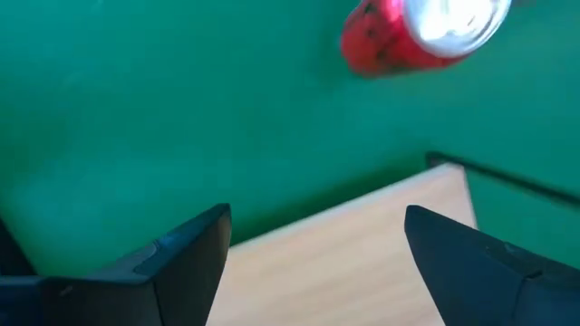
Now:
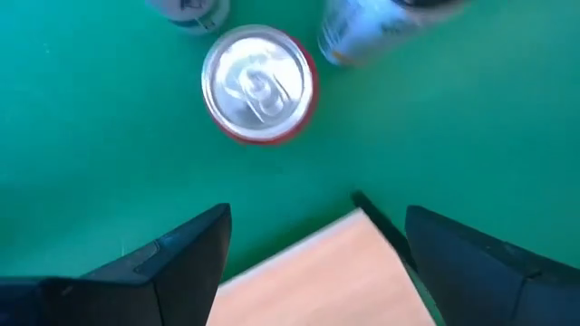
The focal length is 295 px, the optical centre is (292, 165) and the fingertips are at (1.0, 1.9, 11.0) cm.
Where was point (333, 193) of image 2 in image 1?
[408, 151]
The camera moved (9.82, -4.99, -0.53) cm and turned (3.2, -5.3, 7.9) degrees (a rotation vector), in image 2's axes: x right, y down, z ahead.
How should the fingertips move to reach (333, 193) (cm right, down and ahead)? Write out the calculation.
Match in image 1: (408, 151)
Lens distortion: small
Without the rotation = (408, 151) rotated by (-3.2, 5.3, -7.9) degrees = (438, 149)
Disparity in x = 438 - 333 = 105 px
Pixels from centre = 438 - 292 = 146 px
Depth = (focal length * move right - pixels from centre * move ahead) / disparity = (295 * 9.82 - 146 * (-0.53)) / 105 = (2896.9 - (-77.38)) / 105 = 2974.28 / 105 = 28.3 cm
Right of the camera = (x - centre x) * depth / focal length = (333 - 292) * 28.3 / 295 = 3.9 cm
Down from the camera = (y - centre y) * depth / focal length = (193 - 165) * 28.3 / 295 = 2.7 cm
From the fingertips = (right, down, depth) - fingertips = (3.9, 2.7, 28.3) - (1.0, 1.9, 11.0) = (2.9, 0.8, 17.3) cm
Between the fingers? no
